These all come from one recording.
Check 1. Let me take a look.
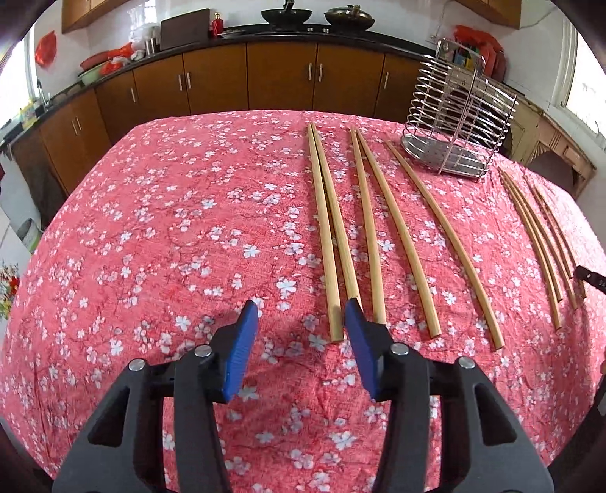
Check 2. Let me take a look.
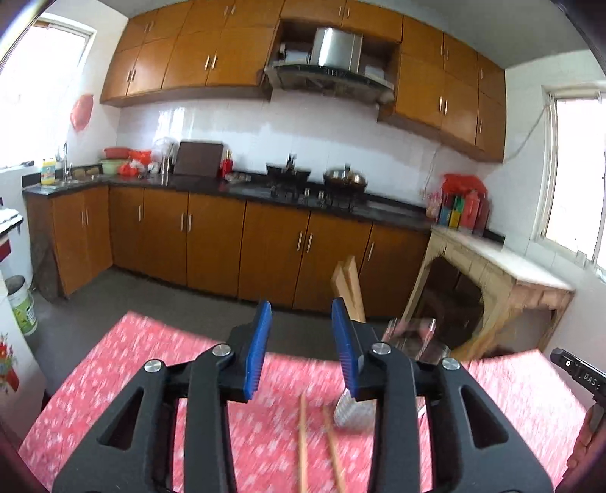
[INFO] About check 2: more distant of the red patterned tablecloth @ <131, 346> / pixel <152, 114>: Pixel <152, 114>.
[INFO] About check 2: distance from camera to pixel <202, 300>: 143 cm.
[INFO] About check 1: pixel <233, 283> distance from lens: 13 cm.
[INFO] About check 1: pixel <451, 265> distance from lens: 15 cm.
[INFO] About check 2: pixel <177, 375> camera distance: 7 cm.
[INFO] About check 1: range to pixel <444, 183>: 22 cm.
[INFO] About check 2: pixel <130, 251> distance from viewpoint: 138 cm.
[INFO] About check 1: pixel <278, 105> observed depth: 115 cm.
